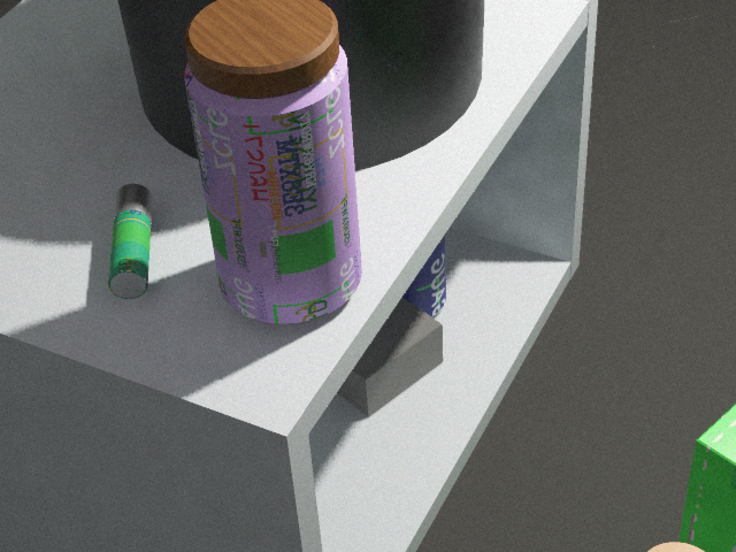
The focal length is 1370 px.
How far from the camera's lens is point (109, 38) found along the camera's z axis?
809 mm

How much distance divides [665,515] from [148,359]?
1.162 ft

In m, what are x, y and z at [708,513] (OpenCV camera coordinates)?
(0.161, 0.112, 0.649)

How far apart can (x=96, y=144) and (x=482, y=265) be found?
323 mm

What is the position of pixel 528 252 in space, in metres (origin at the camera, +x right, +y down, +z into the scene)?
(0.113, -0.017, 0.962)

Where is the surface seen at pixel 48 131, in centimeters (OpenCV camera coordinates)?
(-17.4, -7.9, 74.3)

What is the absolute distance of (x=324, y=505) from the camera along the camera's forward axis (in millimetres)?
807

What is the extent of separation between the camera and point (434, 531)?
0.810m

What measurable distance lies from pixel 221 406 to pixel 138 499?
10.9cm

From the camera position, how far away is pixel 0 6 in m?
1.277

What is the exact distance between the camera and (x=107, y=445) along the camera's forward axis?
64.9cm

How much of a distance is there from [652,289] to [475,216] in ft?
0.435

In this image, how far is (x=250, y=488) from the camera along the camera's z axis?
61.4 centimetres

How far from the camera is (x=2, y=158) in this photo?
0.728m

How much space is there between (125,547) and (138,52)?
25.7 cm

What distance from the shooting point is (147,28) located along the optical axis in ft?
2.221

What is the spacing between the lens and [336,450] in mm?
838
